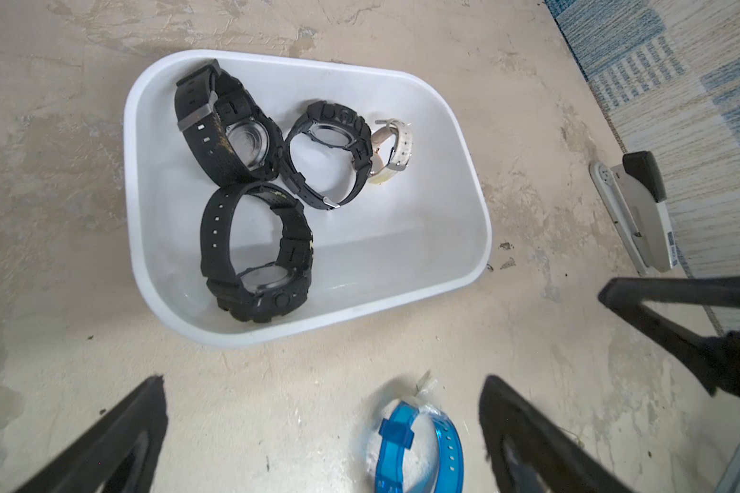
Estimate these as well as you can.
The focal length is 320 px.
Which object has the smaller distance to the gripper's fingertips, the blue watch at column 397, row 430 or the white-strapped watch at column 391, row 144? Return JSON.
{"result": "blue watch"}

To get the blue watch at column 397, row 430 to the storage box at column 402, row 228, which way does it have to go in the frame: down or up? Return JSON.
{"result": "up"}

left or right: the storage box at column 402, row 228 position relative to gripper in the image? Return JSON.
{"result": "right"}

